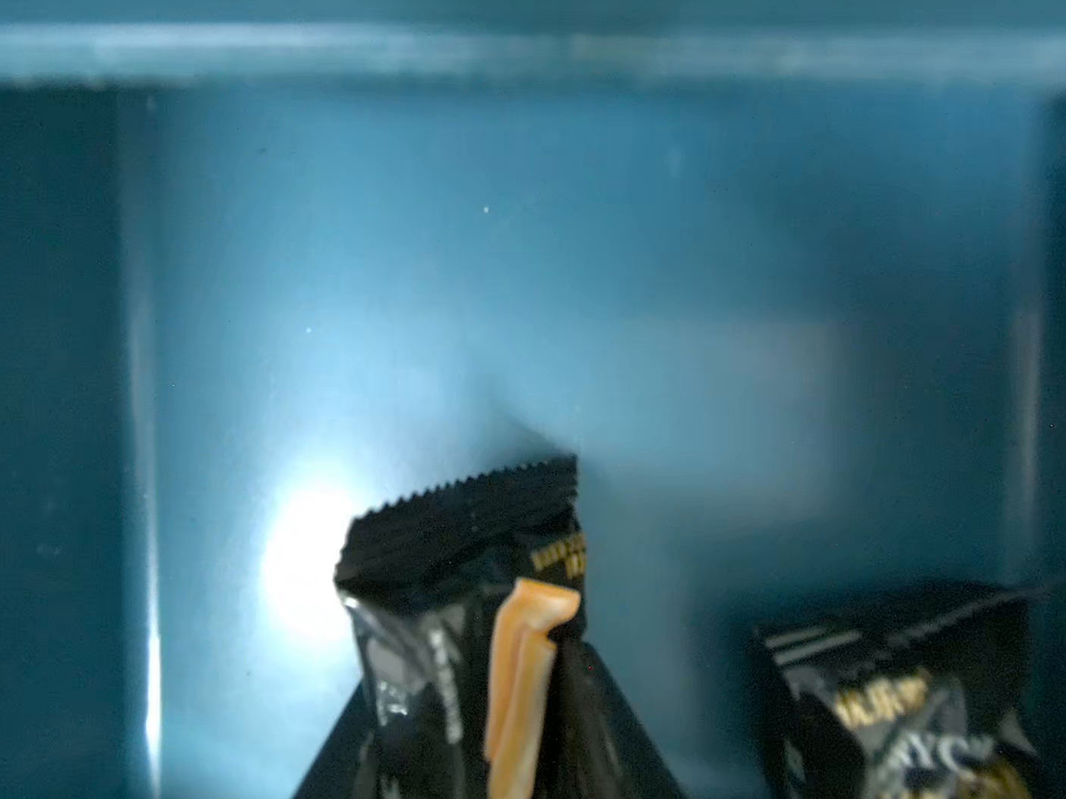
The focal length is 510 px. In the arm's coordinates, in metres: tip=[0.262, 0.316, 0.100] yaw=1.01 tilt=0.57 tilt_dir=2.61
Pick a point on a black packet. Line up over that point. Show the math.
Black packet: pixel (893, 741)
Going straight down, the gripper lands at: (480, 676)
Offset right in the image ≈ 0.065 m
Offset up in the image ≈ -0.003 m
Image right, in the arm's axes = (cos(yaw), sin(yaw)) = (cos(1.01), sin(1.01)) = (0.532, 0.847)
Image up, in the arm's axes = (-sin(yaw), cos(yaw)) = (-0.847, 0.532)
Move = offset right × image right + offset up × image up = 0.065 × (0.532, 0.847) + (-0.003) × (-0.847, 0.532) = (0.037, 0.053) m
Goal = tip + move = (0.262, 0.316) + (0.037, 0.053) = (0.299, 0.369) m
Length of the move = √(0.037² + 0.053²) = 0.065 m
Lined up before moving (within 0.02 m)? 0.065 ≥ 0.02, so no
